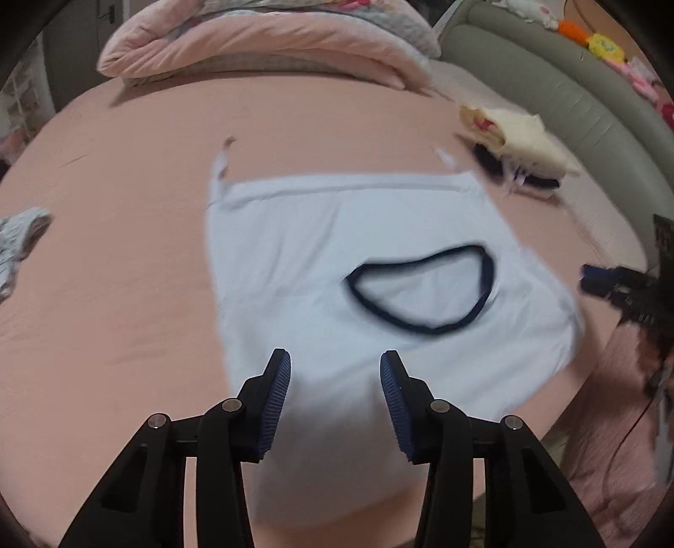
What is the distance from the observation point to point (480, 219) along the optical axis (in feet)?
0.998

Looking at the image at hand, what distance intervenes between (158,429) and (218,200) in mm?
234

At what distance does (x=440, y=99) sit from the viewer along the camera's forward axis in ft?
1.925

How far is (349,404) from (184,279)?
165mm

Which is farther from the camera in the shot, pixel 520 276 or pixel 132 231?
pixel 520 276

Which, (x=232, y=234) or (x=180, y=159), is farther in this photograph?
(x=180, y=159)

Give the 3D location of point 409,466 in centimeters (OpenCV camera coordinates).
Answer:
(5.4, 13.2, 15.2)

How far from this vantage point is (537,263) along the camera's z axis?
29.4cm

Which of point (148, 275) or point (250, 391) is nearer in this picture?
point (250, 391)

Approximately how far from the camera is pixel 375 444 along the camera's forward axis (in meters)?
0.158

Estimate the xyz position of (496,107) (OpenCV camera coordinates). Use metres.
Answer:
(0.541, -0.602, 0.592)

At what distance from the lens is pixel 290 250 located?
0.736 feet

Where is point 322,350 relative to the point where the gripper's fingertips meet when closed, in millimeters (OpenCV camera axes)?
(-9, 11, 55)

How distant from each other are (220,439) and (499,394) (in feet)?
0.755

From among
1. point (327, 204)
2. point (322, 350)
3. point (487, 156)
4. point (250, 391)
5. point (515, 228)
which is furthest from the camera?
point (487, 156)

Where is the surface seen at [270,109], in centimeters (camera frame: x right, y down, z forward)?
(-11.0, -30.1, 35.8)

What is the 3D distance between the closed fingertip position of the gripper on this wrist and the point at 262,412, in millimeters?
61

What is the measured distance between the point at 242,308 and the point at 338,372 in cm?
8.7

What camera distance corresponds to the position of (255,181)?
26.1 cm

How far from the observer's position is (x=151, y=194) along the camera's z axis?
0.230 m

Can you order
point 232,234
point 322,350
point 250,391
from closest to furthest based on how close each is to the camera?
1. point 250,391
2. point 322,350
3. point 232,234

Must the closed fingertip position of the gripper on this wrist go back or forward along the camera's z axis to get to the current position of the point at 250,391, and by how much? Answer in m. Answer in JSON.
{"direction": "back", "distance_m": 0.046}

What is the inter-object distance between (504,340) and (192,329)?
281 mm

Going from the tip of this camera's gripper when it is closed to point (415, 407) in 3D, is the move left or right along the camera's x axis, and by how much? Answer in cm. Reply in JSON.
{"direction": "right", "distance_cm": 2.6}

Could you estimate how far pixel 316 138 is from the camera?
0.328m

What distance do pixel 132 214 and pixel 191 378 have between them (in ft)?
0.642

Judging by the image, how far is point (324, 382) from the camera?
0.174m
